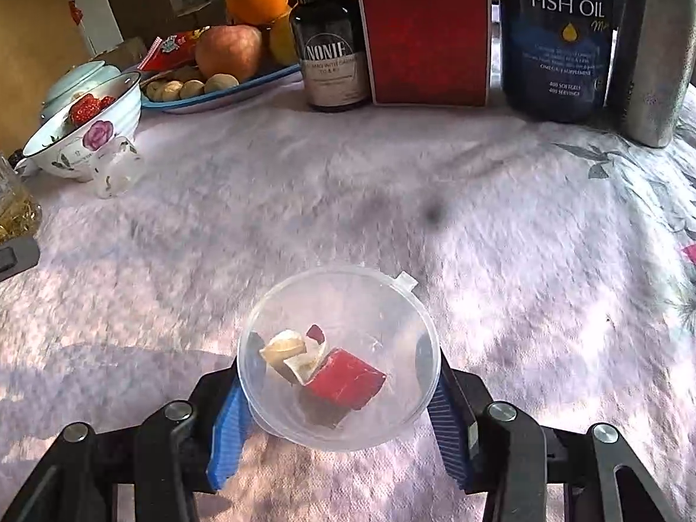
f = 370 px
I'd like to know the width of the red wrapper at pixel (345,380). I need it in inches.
0.6 inches.
